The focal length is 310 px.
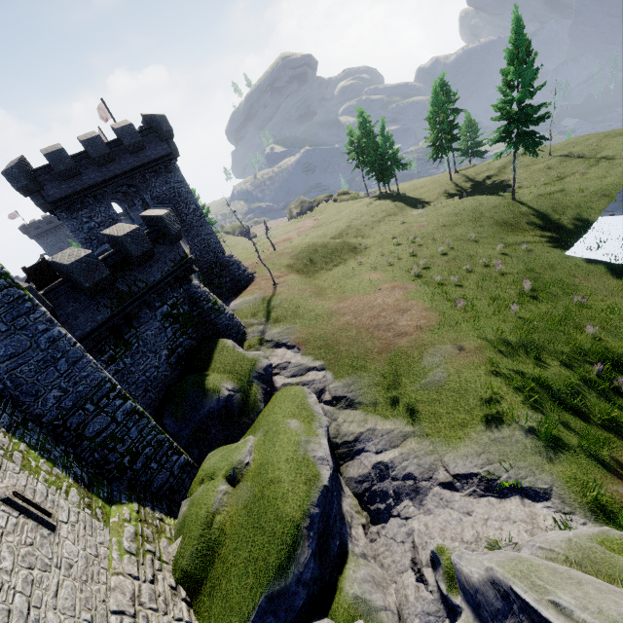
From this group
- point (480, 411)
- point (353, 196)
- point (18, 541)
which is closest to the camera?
point (18, 541)

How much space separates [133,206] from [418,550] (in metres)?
45.8

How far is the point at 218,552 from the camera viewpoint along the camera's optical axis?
9.96m

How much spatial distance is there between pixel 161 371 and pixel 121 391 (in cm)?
727

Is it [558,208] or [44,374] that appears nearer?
[44,374]

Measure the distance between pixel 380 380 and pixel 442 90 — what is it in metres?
48.3

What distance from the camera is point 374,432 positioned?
14.2 meters

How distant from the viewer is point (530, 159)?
4325 cm

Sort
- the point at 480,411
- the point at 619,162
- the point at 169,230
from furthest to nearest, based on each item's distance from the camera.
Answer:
1. the point at 619,162
2. the point at 169,230
3. the point at 480,411

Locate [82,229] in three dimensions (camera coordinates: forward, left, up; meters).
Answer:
(24.17, 17.79, 6.38)

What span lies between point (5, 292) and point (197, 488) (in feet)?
32.1

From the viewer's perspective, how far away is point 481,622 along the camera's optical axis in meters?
6.19

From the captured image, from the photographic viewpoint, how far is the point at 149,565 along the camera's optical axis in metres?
9.11

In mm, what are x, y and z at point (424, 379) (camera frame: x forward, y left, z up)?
(14602, -5316, -3171)

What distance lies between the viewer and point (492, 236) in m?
27.8

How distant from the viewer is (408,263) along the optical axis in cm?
2656

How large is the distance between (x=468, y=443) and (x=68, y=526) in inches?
487

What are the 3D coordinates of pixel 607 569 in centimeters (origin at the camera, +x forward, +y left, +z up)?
(461, -439, -383)

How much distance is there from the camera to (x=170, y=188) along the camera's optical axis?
2692 cm

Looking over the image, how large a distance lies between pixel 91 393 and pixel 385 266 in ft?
74.0

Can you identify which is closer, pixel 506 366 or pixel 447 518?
pixel 447 518

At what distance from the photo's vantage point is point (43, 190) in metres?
22.1

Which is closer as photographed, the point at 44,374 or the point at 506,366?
the point at 44,374
